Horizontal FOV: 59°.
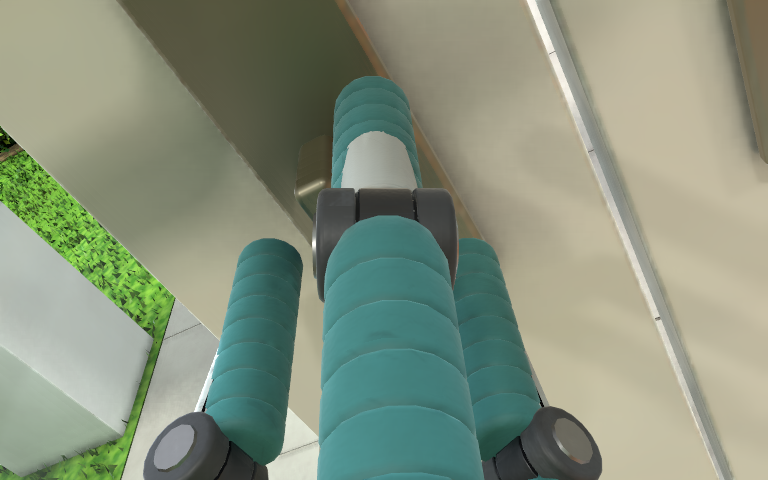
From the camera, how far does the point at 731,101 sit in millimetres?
151

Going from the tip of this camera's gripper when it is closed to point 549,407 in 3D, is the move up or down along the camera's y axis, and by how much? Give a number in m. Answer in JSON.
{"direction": "down", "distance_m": 0.026}

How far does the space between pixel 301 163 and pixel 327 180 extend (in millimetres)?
10

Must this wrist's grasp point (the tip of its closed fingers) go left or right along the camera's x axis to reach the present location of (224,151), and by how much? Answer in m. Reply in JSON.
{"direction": "left", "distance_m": 0.034}

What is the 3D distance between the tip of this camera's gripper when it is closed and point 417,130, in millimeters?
32

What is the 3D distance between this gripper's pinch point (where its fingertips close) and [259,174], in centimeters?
3.7

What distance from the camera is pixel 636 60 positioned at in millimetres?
144

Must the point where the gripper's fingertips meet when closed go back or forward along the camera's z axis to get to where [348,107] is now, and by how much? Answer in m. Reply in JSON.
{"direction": "back", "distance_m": 0.018}

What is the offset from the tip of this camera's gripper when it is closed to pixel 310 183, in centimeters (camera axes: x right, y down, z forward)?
(-1.1, -1.3, -0.5)

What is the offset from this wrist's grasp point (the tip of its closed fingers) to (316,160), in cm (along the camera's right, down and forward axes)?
(-1.1, -1.8, 0.0)

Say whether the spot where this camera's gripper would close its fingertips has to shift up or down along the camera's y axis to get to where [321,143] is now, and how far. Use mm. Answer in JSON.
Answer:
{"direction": "up", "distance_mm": 22}

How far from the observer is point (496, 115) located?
15.1 centimetres

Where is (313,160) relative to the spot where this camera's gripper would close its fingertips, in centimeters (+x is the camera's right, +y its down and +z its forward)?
(-1.1, -1.8, 0.1)

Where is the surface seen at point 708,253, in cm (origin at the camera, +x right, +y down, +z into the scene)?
(8.6, 0.4, 17.8)

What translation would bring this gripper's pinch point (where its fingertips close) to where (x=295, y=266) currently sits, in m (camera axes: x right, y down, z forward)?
(-0.016, 0.003, 0.010)

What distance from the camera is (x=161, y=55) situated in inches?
5.26

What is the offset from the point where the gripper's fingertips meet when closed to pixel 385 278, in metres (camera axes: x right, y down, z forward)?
(0.003, 0.002, -0.066)

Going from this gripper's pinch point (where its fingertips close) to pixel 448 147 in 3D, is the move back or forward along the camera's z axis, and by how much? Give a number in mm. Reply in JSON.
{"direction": "forward", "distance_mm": 25}

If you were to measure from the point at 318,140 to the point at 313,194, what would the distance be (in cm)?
1.6
